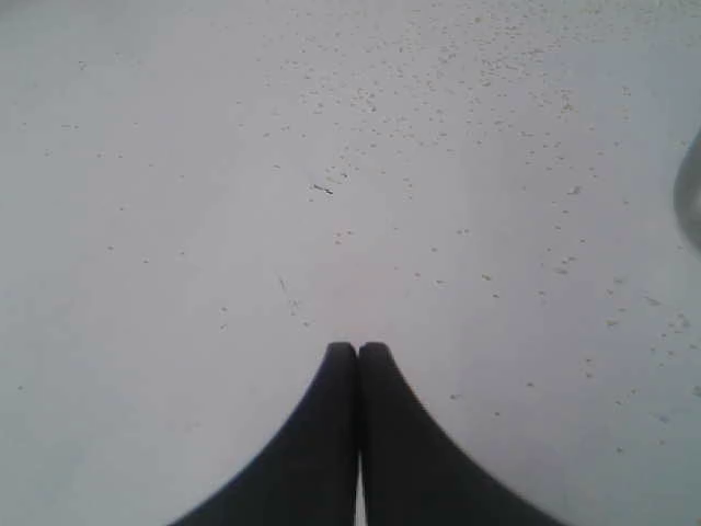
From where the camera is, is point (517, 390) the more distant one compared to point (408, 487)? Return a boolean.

True

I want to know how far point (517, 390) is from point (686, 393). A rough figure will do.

~66 mm.

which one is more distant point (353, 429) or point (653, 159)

Point (653, 159).

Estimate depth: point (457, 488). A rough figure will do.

~66 mm.

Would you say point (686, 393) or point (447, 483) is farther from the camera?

Point (686, 393).

